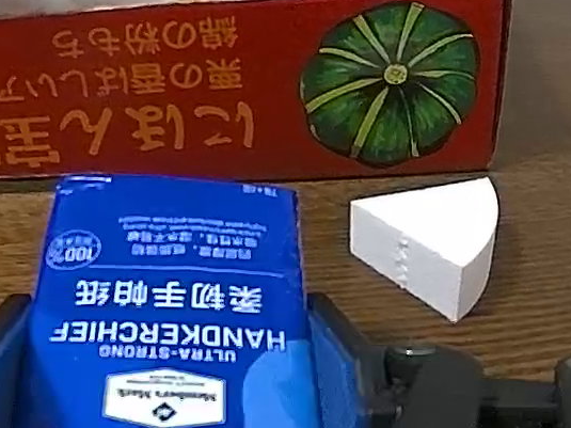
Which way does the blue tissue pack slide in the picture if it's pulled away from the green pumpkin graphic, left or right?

left

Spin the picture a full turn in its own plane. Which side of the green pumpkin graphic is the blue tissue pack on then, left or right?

left

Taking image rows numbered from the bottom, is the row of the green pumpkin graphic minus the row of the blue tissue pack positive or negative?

positive

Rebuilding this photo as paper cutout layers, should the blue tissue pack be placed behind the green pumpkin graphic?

no

